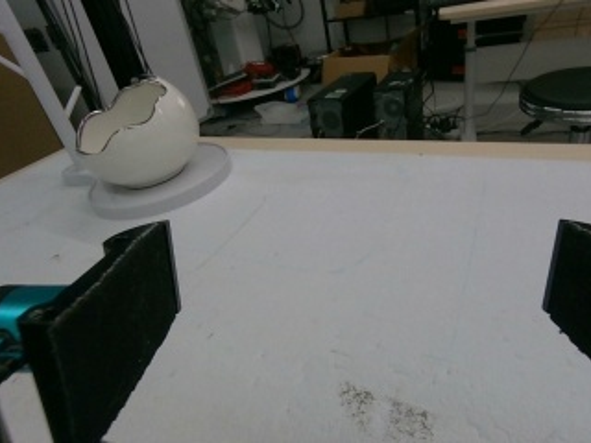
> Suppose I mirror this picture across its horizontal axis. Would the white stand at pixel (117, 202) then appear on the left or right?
left
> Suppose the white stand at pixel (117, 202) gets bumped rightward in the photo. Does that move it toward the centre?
yes
